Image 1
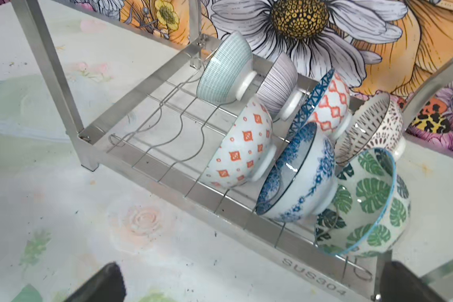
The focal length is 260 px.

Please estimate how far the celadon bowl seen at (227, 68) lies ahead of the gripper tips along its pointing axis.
Approx. 0.298 metres.
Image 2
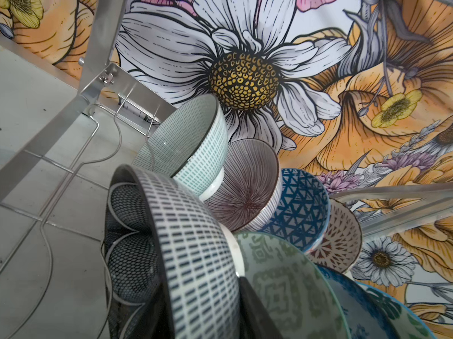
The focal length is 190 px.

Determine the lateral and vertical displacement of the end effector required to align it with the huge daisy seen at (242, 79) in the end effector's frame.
Roughly 0.061 metres to the right and 0.085 metres up.
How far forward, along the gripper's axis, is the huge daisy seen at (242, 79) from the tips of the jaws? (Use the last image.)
The huge daisy seen at (242, 79): 0.246 metres.
